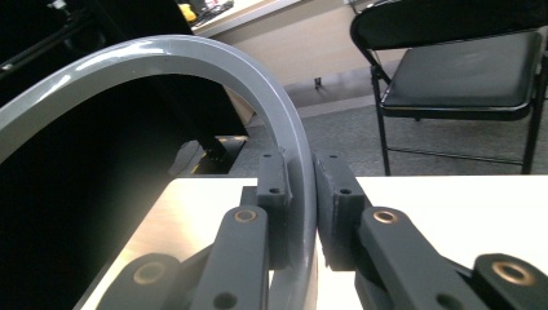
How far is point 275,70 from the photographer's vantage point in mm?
1693

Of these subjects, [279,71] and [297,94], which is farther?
[297,94]

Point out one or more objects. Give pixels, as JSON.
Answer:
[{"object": "ring", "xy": [194, 54]}]

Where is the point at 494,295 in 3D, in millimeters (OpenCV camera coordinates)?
(41, 26, 52)

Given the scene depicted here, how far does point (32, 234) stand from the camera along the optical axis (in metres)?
1.133

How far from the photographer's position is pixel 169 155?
182.7 centimetres

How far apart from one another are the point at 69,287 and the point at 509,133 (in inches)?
76.77

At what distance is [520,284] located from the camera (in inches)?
2.06

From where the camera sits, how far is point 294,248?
0.090m

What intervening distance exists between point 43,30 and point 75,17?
0.516 ft

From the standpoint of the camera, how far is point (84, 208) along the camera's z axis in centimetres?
131.7

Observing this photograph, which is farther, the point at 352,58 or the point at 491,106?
the point at 352,58

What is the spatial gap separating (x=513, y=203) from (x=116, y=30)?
161.8cm

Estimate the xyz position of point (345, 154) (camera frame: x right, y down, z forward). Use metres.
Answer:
(0.368, 0.001, 1.433)

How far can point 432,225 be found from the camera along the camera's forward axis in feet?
1.197

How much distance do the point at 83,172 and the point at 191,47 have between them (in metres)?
1.452

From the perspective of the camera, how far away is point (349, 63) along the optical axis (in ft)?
4.984

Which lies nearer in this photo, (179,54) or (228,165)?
(179,54)
